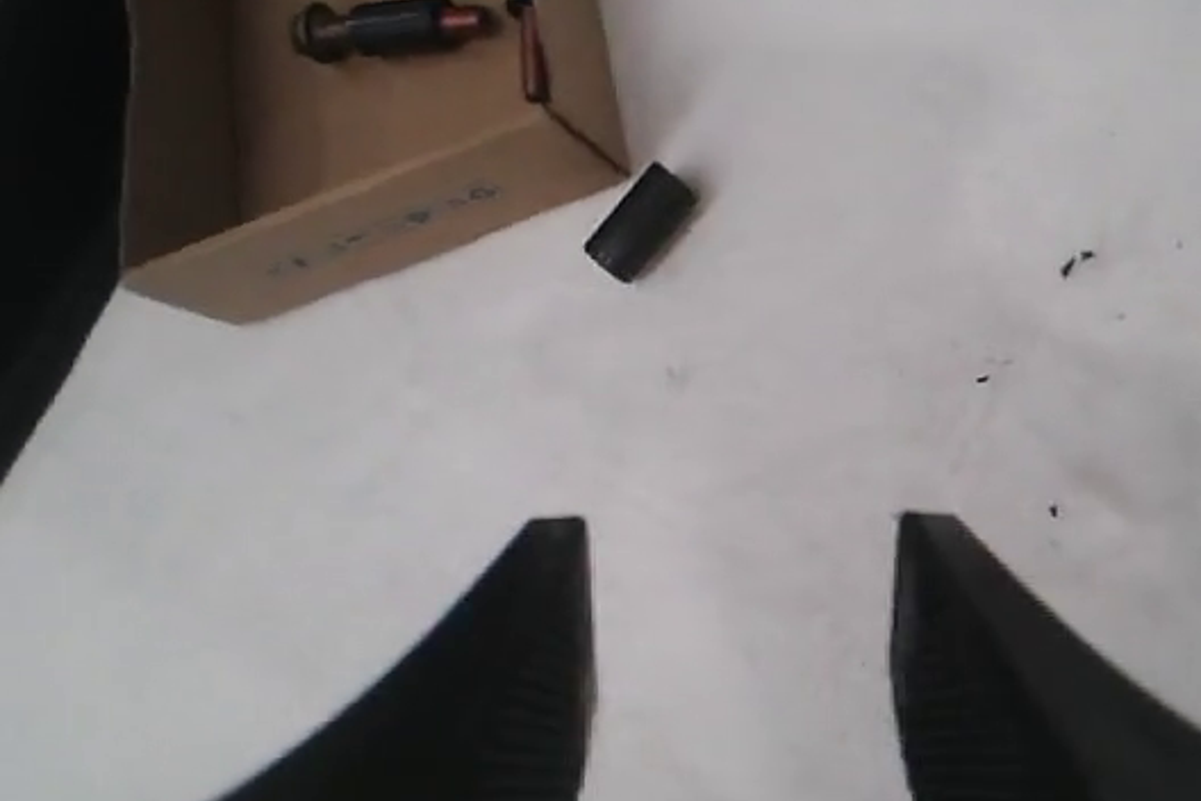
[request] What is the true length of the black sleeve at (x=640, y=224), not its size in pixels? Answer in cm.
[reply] 3.3
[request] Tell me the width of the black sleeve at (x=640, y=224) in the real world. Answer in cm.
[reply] 1.8
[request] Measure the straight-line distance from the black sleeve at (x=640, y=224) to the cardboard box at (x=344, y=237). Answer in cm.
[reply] 8.9
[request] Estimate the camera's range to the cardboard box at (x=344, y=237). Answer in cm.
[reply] 32.8
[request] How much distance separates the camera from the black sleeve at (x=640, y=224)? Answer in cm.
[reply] 31.2
